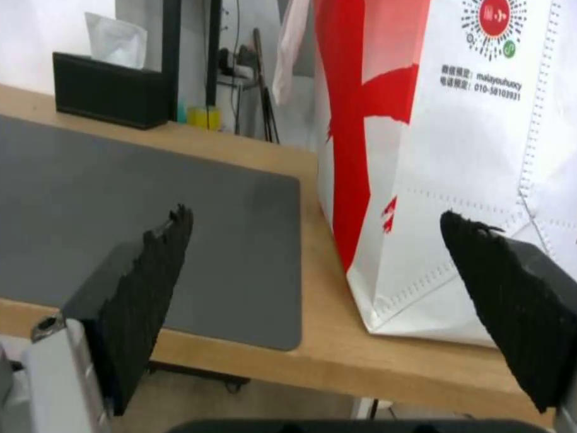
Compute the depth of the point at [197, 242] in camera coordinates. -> 0.335 metres
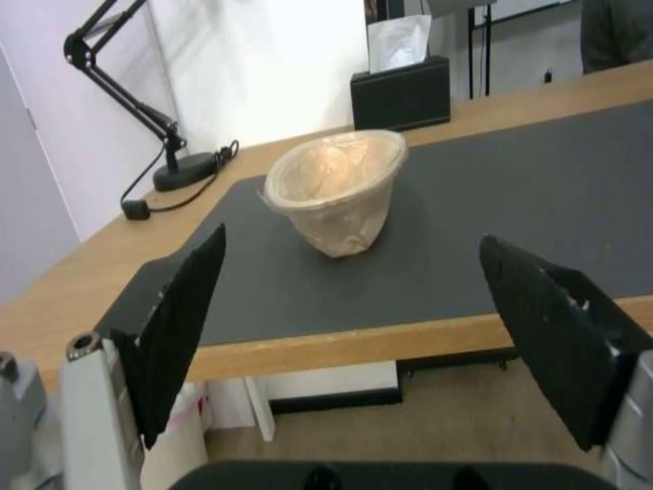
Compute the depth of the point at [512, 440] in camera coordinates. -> 1.023 metres
